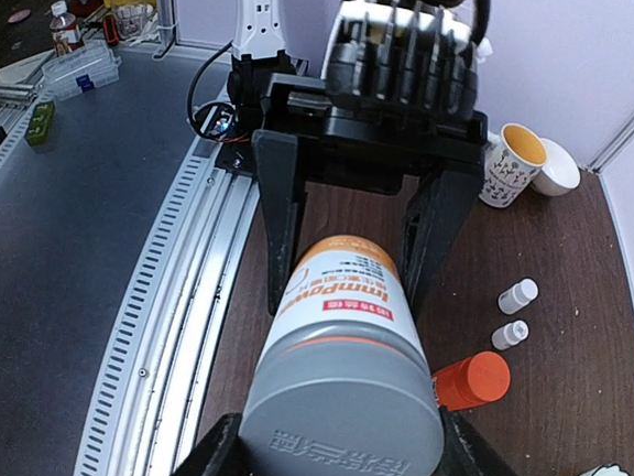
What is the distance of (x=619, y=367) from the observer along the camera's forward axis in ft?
1.50

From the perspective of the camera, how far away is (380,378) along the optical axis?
0.241ft

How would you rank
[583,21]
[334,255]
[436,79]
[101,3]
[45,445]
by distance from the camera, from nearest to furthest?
1. [436,79]
2. [334,255]
3. [45,445]
4. [583,21]
5. [101,3]

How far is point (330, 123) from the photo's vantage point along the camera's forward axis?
0.474ft

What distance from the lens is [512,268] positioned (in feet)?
1.71

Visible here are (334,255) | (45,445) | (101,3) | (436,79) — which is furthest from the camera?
(101,3)

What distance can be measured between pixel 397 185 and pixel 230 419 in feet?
0.47

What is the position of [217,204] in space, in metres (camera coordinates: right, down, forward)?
(-0.136, -0.045, 0.496)

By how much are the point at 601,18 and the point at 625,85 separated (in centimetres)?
17.8

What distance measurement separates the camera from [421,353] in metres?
0.10

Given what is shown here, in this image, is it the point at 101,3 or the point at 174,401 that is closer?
the point at 174,401

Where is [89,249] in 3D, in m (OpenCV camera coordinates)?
(-0.301, 0.016, 0.432)

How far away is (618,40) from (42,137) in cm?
104.9

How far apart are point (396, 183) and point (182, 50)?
66.6cm

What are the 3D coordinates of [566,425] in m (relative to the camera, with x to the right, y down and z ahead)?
(0.351, 0.271, 0.402)

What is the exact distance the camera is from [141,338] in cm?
39.2

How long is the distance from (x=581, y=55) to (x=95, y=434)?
0.97 m

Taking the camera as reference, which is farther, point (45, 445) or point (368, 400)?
point (45, 445)

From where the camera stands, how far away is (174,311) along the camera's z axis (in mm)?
416

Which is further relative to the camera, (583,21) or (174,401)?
(583,21)

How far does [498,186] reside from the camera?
53.0 cm

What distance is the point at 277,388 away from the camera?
0.07m

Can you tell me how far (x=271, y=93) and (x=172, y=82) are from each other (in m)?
0.56
